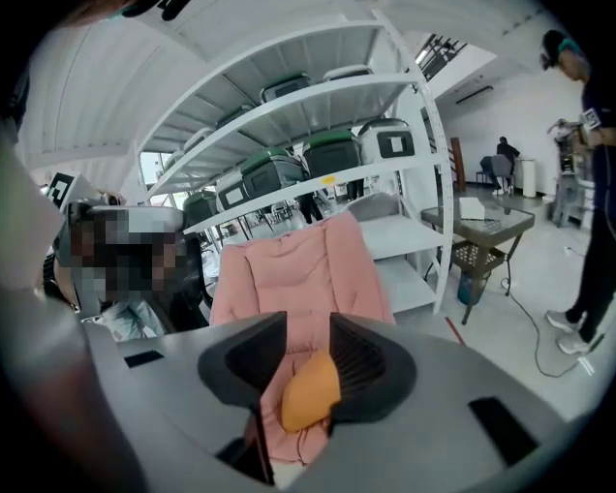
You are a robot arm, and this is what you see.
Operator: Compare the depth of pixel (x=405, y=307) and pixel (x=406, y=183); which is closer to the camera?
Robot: Pixel (x=405, y=307), by the look of it.
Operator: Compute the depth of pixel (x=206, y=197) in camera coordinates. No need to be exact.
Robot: I'd estimate 93 centimetres.
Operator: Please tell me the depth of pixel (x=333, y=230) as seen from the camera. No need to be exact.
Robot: Approximately 57 centimetres.
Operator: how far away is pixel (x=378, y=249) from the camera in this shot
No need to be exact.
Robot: 73 centimetres from the camera.
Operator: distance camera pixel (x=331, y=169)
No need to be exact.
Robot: The depth is 67 centimetres.
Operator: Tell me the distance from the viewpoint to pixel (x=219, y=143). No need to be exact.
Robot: It's about 68 centimetres away.
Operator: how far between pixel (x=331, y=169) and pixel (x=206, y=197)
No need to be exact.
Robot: 91 centimetres or so.
